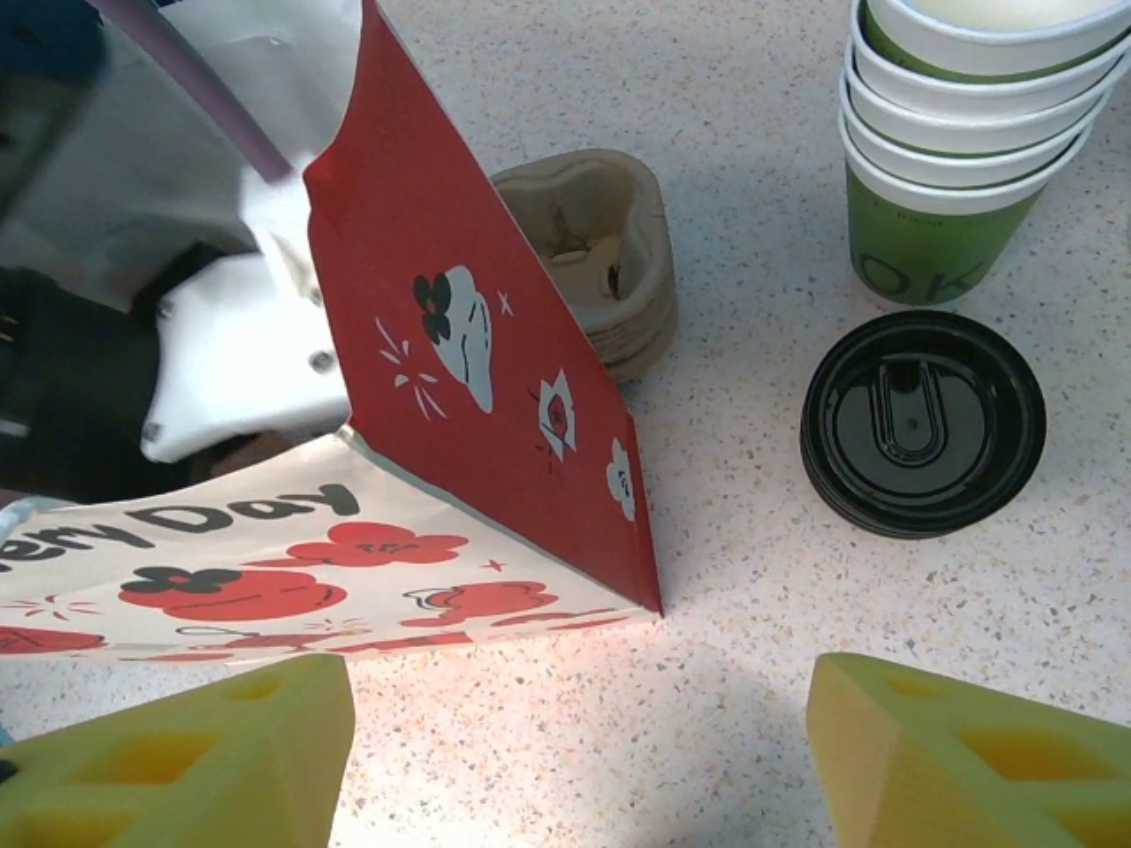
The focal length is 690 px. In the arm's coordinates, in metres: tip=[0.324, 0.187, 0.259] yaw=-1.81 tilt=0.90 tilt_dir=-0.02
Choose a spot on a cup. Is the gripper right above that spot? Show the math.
Cup: pixel (925, 246)
Going straight down, the gripper lands at: (724, 719)
Error right in the image: about 0.108 m
Error up in the image: about 0.183 m
Image right, in the arm's axes = (cos(yaw), sin(yaw)) = (cos(-1.81), sin(-1.81)) = (-0.237, -0.972)
Image up, in the arm's axes = (-sin(yaw), cos(yaw)) = (0.972, -0.237)
Move = error right * image right + error up * image up = 0.108 * (-0.237, -0.972) + 0.183 * (0.972, -0.237) = (0.152, -0.148) m
New position = tip + move = (0.324, 0.187) + (0.152, -0.148) = (0.476, 0.039) m
Distance to move = sqrt(0.152^2 + (-0.148)^2) = 0.212 m
Lined up (within 0.02 m)? 0.212 >= 0.02, so no
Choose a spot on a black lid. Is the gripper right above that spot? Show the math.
Black lid: pixel (925, 407)
Going straight down, the gripper lands at: (724, 719)
Error right in the image: about 0.099 m
Error up in the image: about 0.119 m
Image right, in the arm's axes = (cos(yaw), sin(yaw)) = (cos(-1.81), sin(-1.81)) = (-0.237, -0.972)
Image up, in the arm's axes = (-sin(yaw), cos(yaw)) = (0.972, -0.237)
Move = error right * image right + error up * image up = 0.099 * (-0.237, -0.972) + 0.119 * (0.972, -0.237) = (0.092, -0.124) m
New position = tip + move = (0.324, 0.187) + (0.092, -0.124) = (0.416, 0.063) m
Distance to move = sqrt(0.092^2 + (-0.124)^2) = 0.154 m
Lined up (within 0.02 m)? 0.154 >= 0.02, so no
